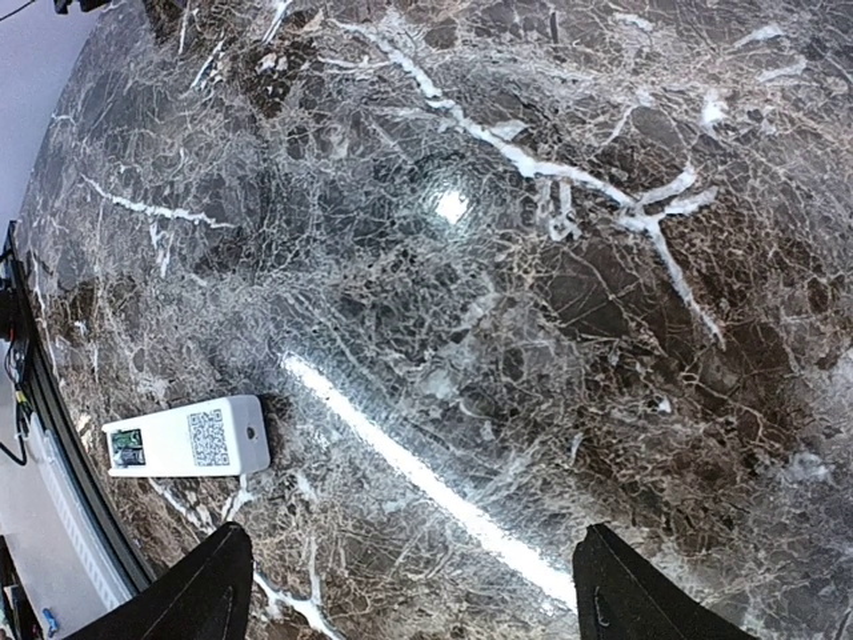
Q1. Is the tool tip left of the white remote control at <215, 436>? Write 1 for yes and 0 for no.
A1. 0

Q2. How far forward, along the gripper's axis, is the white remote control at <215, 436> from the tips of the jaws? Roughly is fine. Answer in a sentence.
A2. Along the gripper's pointing direction, the white remote control at <215, 436> lies ahead of the fingertips by 8cm.

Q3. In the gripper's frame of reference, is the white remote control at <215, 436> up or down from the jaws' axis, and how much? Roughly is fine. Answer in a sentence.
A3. The up/down offset of the white remote control at <215, 436> from the tool axis, in the tool frame, is 4cm down.

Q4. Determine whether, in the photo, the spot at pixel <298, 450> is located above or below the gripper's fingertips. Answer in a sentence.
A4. The spot at pixel <298, 450> appears above the gripper's fingertips in the photo.

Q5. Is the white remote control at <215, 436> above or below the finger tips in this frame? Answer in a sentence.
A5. The white remote control at <215, 436> appears above the finger tips in the frame.

